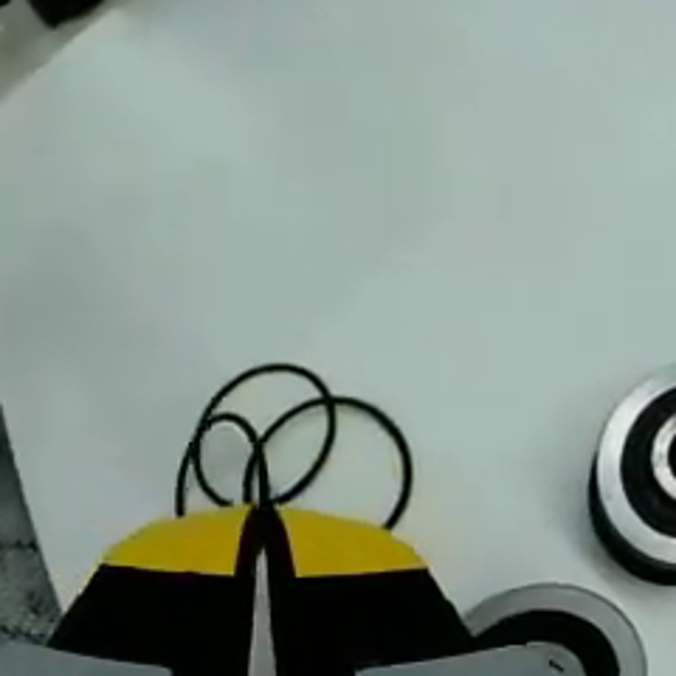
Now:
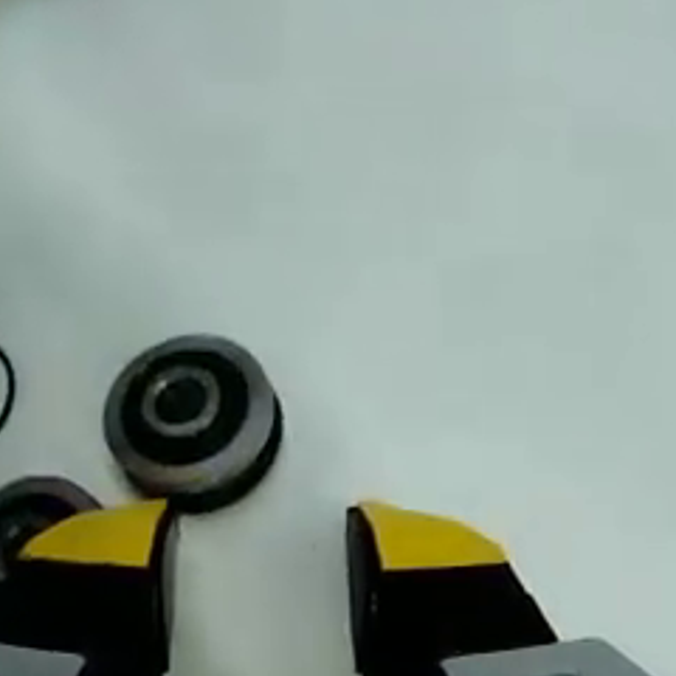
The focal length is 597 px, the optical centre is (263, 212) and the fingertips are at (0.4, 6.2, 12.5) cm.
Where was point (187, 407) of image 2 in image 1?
out of view
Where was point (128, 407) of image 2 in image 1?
[629, 468]
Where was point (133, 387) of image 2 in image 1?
[633, 440]
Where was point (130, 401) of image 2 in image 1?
[632, 460]
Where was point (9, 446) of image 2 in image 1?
[423, 536]
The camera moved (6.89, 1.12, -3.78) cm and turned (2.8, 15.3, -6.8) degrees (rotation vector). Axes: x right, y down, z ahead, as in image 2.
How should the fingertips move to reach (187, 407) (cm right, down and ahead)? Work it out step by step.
In image 1: out of view, so can't triangulate
Depth by eye: about 13.3 cm
Right of the camera: about -1.8 cm
Down from the camera: about 4.5 cm
From the fingertips = (right, down, depth) - fingertips = (-1.8, 4.5, 13.3) - (0.4, 6.2, 12.5) = (-2.2, -1.7, 0.8) cm
Would the fingertips close on that exact spot? maybe
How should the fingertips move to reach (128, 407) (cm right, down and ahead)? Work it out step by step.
In image 1: (629, 468)
Lens distortion: too large to triangulate
Depth by eye: about 13.5 cm
Right of the camera: about -3.2 cm
Down from the camera: about 4.6 cm
From the fingertips = (right, down, depth) - fingertips = (-3.2, 4.6, 13.5) - (0.4, 6.2, 12.5) = (-3.6, -1.6, 1.0) cm
Would the fingertips close on that exact spot? maybe
